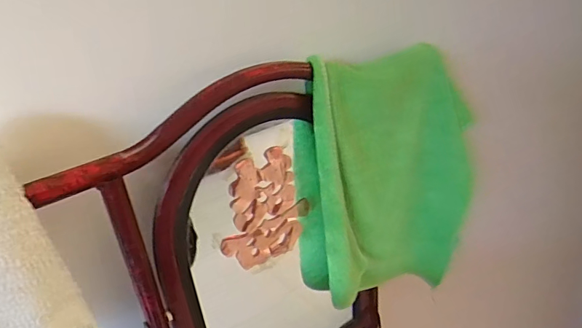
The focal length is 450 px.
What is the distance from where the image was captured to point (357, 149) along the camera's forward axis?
469 millimetres

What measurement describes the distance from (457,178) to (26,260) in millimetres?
461

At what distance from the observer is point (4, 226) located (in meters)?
0.265

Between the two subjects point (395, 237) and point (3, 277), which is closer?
point (3, 277)

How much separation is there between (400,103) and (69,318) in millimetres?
376

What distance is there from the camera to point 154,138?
341 millimetres

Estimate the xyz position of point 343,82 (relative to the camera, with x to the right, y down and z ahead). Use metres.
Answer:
(0.050, -0.078, 0.429)

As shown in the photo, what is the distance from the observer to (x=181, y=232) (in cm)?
38.3

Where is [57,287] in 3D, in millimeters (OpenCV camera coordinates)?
(-146, 77, 280)

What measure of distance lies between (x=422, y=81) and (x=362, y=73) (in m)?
0.086

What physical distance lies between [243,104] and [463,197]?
31.8 centimetres

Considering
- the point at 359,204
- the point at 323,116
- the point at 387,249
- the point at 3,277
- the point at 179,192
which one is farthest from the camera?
the point at 387,249

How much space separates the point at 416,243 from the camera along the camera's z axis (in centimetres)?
58.7

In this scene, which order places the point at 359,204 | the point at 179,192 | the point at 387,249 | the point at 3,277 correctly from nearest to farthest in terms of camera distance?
the point at 3,277 < the point at 179,192 < the point at 359,204 < the point at 387,249

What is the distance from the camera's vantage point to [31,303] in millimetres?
266

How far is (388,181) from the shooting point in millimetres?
524

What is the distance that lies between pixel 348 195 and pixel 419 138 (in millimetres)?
119

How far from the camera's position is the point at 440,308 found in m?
1.745

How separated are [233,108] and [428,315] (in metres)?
1.625

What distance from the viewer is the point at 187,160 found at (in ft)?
1.223

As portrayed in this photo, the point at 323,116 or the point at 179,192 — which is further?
the point at 323,116

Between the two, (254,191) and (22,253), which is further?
(254,191)

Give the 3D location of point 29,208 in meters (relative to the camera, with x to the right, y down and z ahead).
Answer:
(-0.165, 0.028, 0.282)
